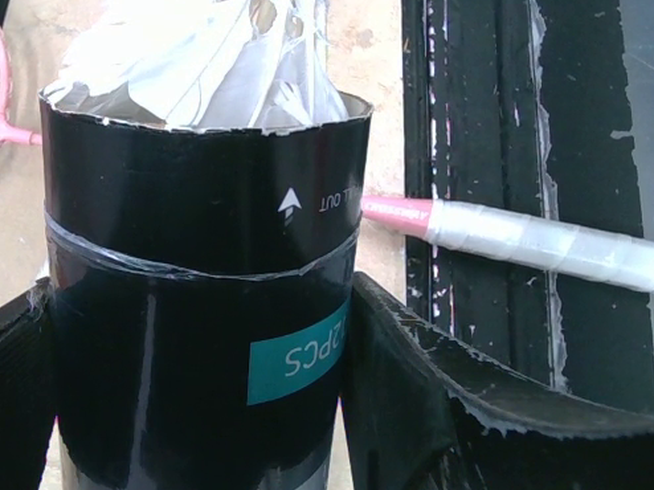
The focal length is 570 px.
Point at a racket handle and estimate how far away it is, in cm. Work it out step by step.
Position in the image: (589, 257)
Edge pixels: (566, 274), (575, 226)
Apparent span = sqrt((575 - 566)^2 + (274 - 226)^2) = 49 px
Actual span ≈ 2.5 cm
Distance = focal length * actual span / apparent span = 570 * 2.5 / 49 = 29.1 cm
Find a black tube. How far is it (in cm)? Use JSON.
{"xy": [207, 170], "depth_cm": 8.8}
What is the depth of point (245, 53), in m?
0.100
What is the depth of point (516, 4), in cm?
35.3
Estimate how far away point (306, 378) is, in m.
0.107
